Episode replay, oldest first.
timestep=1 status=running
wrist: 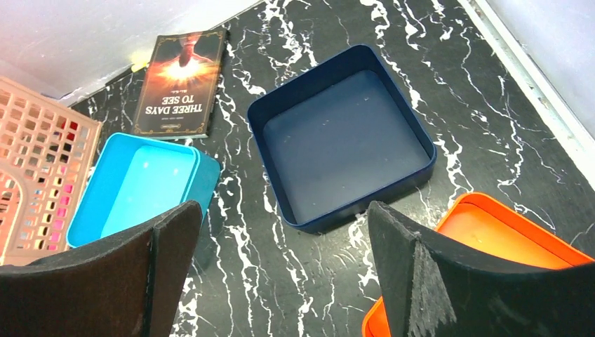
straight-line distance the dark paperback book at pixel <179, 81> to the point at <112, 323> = 521 mm
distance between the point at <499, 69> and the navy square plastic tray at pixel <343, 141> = 210 mm
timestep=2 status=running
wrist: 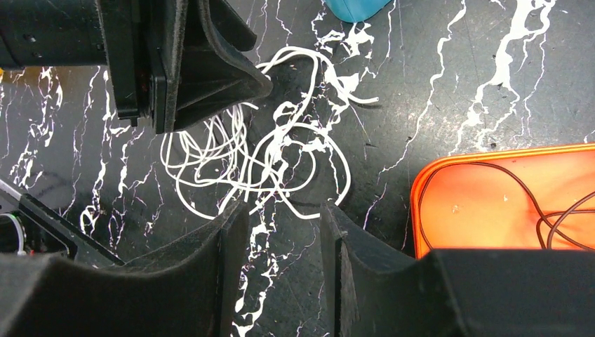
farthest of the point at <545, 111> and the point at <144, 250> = the point at <144, 250>
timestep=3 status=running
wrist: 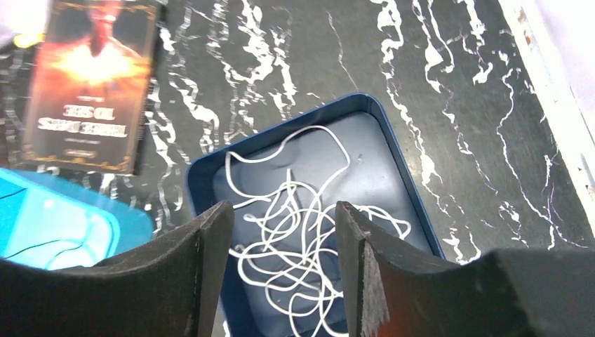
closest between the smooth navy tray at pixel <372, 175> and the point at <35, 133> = the smooth navy tray at pixel <372, 175>
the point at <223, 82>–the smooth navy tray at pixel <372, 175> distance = 191 mm
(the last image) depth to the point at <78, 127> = 358 mm
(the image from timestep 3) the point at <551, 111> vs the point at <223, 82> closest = the point at <551, 111>
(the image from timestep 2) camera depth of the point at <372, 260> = 73 mm
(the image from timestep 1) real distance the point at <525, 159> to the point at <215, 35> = 507 mm
